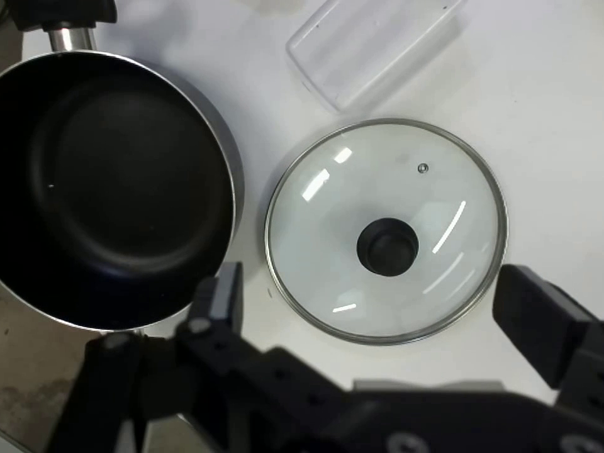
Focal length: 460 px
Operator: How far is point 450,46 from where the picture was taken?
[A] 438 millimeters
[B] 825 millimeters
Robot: A
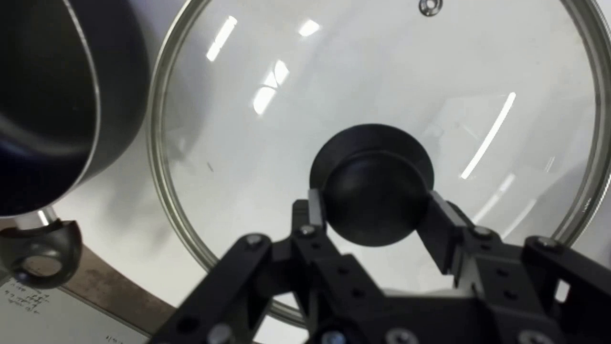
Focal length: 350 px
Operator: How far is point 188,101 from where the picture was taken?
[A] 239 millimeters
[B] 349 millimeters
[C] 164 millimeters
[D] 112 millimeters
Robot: B
